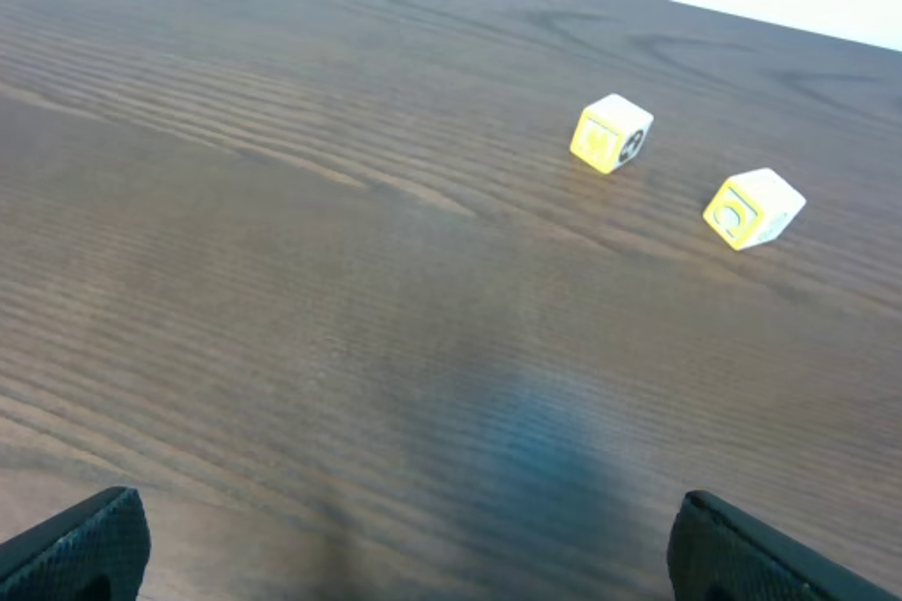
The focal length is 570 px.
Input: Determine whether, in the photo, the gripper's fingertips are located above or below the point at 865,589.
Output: Above.
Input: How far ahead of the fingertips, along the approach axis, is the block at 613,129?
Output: 27 cm.
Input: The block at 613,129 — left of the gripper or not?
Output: No.
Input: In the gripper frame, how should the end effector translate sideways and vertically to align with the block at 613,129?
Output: 12 cm to the right, then 3 cm up.
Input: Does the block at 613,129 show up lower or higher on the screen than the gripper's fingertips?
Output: Higher.
